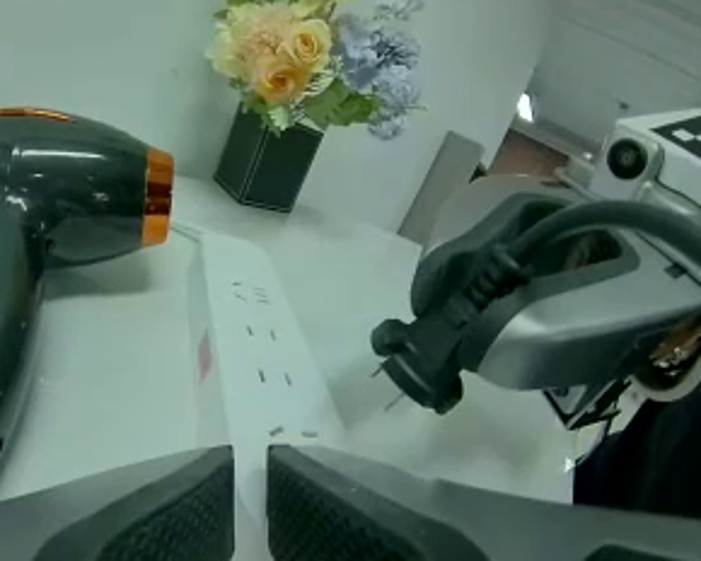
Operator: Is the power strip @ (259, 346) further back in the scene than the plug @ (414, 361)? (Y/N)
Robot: Y
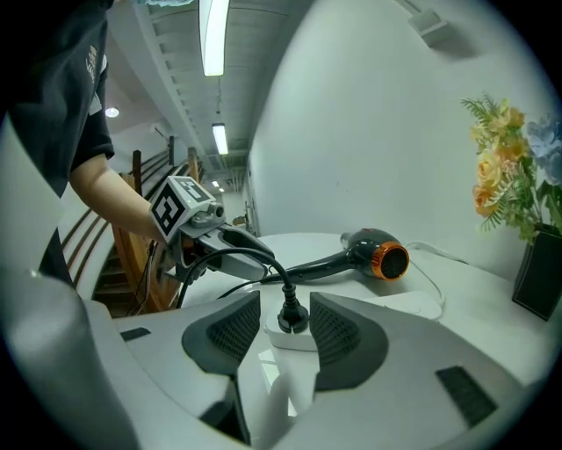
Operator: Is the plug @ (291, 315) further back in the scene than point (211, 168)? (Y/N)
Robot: N
